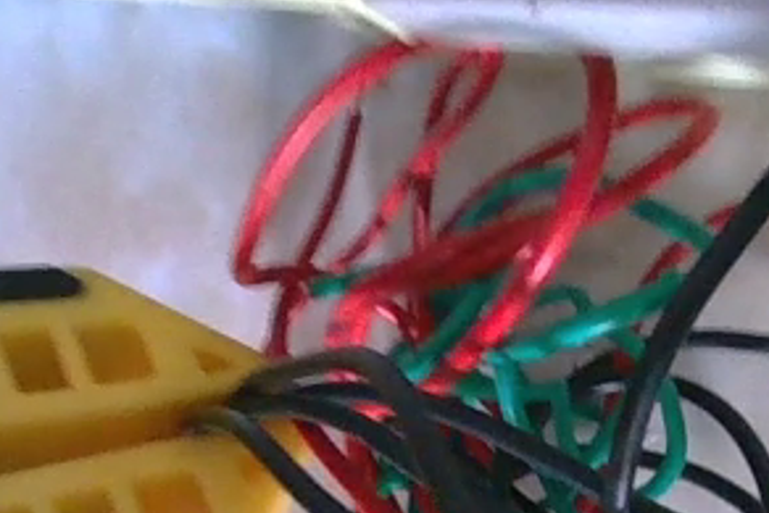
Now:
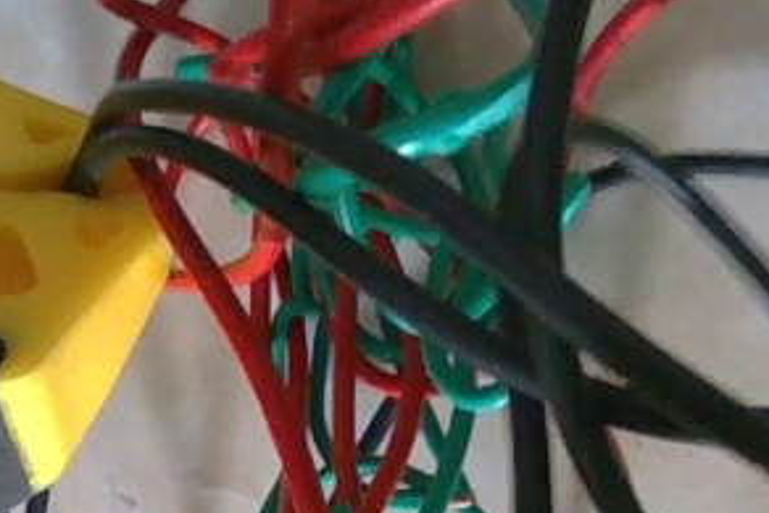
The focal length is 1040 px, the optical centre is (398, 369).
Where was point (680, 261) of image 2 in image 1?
out of view
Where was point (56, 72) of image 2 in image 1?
[220, 230]
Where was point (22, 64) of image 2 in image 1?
[188, 220]
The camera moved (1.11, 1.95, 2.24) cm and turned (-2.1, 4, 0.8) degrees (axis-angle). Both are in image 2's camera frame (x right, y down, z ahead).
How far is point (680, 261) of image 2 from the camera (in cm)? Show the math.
Match in image 1: out of view, so can't triangulate
Depth by eye ≈ 14.0 cm
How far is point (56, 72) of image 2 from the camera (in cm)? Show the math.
Match in image 1: (220, 230)
Lens distortion: small
With the camera's turn undone = (220, 230) rotated by (2.1, -4, -0.8) degrees = (141, 192)
Disparity in y = 192 − 72 = 120 px
Pixels from centre = 192 − 369 = -177 px
Depth = (focal length × move down − pixels from centre × move ahead) / disparity = (1040 × 1.95 − (-177) × 2.24) / 120 = (2028 − (-396.48)) / 120 = 2424.48 / 120 = 20.2 cm
